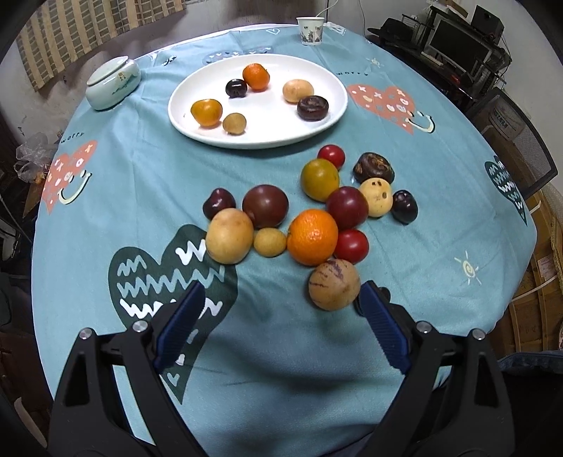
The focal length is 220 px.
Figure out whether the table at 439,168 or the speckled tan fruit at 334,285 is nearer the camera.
The speckled tan fruit
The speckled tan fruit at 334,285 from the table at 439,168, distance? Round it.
About 26 cm
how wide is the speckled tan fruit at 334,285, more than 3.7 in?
No
